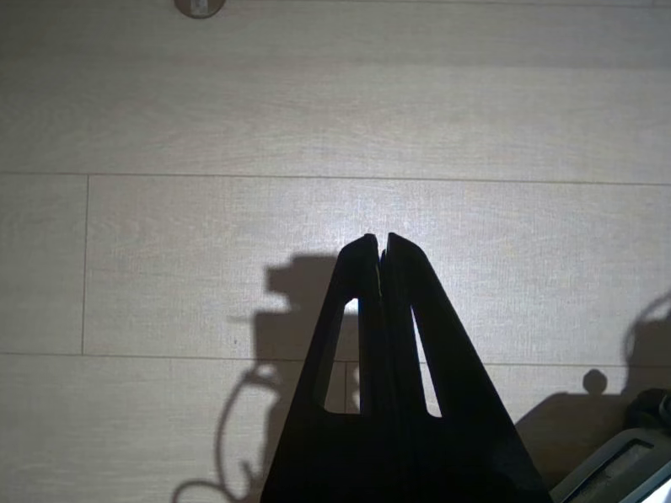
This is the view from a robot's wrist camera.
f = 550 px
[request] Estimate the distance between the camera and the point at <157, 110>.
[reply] 60.4 cm
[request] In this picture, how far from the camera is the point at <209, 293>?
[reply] 58.7 cm
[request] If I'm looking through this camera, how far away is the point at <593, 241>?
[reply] 58.8 cm
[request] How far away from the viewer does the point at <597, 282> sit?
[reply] 58.4 cm
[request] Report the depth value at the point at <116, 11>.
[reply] 61.4 cm
